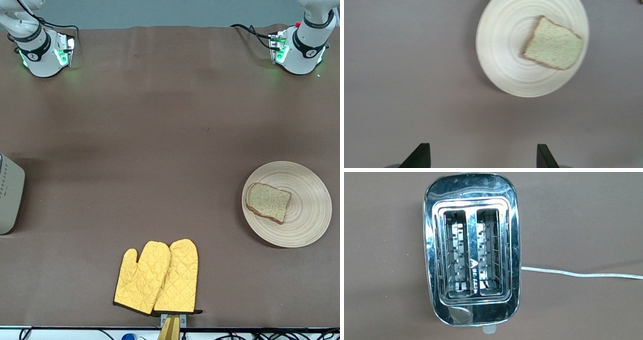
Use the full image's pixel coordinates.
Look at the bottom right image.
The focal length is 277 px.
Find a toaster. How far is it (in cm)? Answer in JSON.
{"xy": [472, 249], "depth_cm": 44.6}
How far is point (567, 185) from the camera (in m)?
0.60
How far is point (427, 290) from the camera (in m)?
0.64
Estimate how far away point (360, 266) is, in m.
0.62
